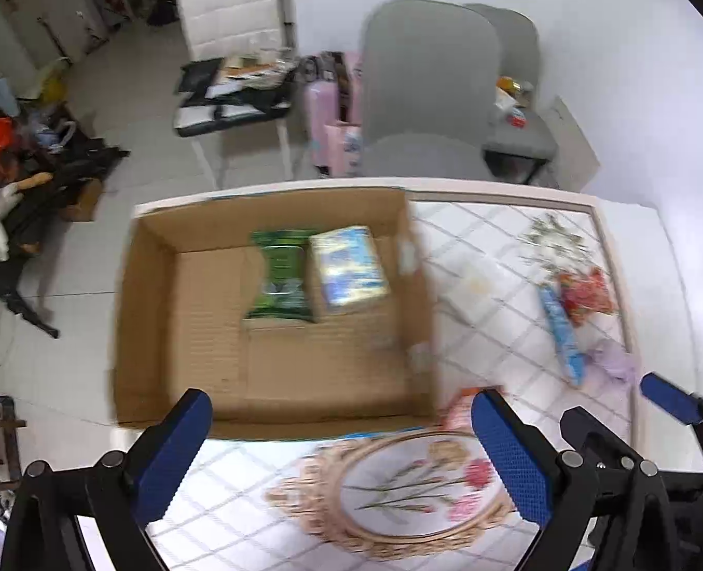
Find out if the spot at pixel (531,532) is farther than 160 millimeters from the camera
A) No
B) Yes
B) Yes
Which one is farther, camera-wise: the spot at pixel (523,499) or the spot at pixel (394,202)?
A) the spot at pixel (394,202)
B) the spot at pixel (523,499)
A) the spot at pixel (394,202)
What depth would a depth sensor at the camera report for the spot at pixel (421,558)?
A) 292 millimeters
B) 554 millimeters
A) 292 millimeters
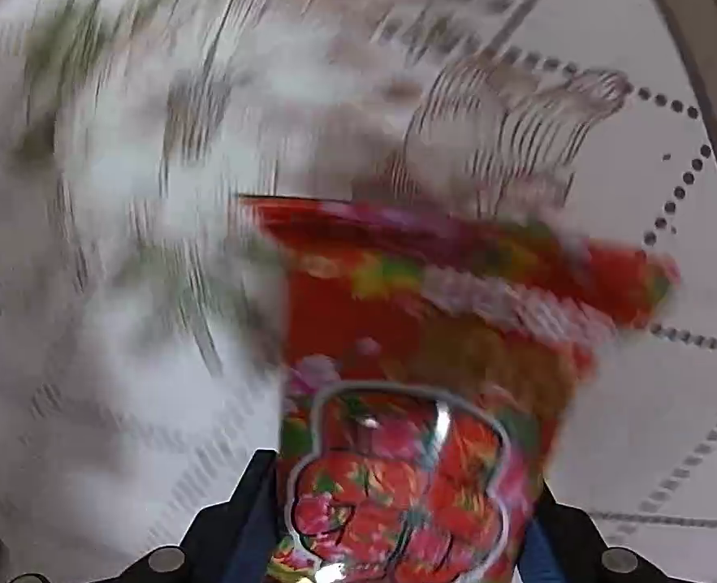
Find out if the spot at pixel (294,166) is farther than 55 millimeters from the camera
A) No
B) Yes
B) Yes
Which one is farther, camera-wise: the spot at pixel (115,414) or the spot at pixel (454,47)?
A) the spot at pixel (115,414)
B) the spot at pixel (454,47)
A) the spot at pixel (115,414)
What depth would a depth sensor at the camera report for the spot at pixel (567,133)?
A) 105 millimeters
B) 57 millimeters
A) 105 millimeters
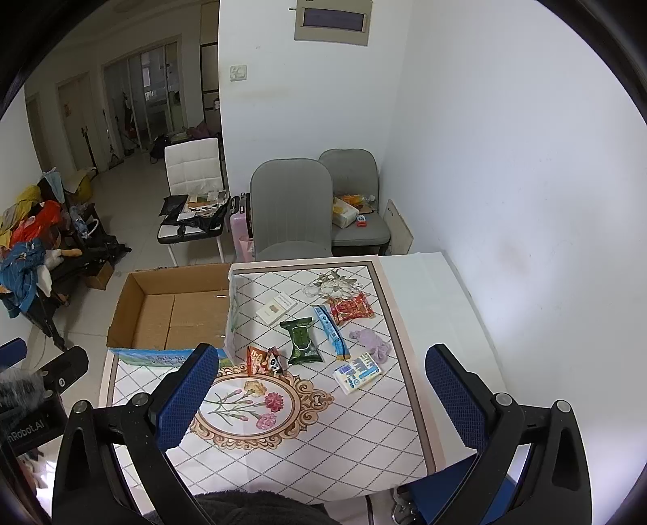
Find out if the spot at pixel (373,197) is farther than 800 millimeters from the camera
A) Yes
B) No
A) Yes
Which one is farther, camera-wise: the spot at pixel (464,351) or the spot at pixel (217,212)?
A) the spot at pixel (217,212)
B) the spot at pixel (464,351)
A) the spot at pixel (217,212)
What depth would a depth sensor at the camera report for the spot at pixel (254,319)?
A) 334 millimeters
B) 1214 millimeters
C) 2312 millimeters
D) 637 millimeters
D) 637 millimeters
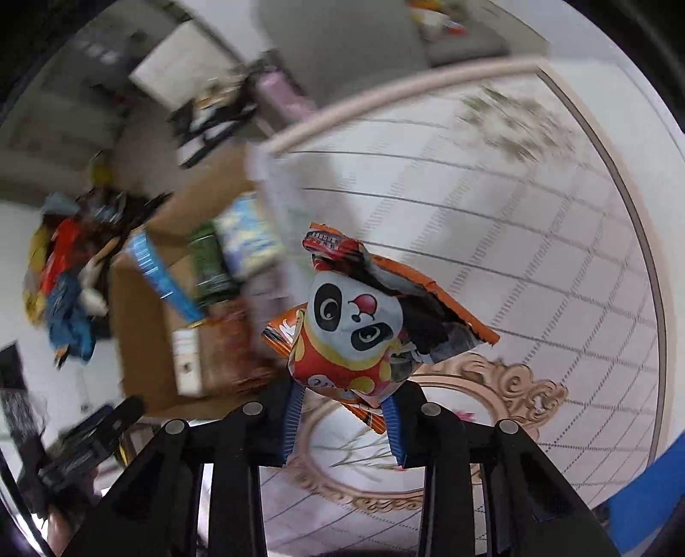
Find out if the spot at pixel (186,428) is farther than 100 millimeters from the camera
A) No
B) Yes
A) No
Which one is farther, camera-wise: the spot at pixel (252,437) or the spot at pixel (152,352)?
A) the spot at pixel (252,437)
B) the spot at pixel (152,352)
B) the spot at pixel (152,352)
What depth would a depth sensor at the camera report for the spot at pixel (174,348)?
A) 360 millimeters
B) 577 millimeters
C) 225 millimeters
A) 360 millimeters
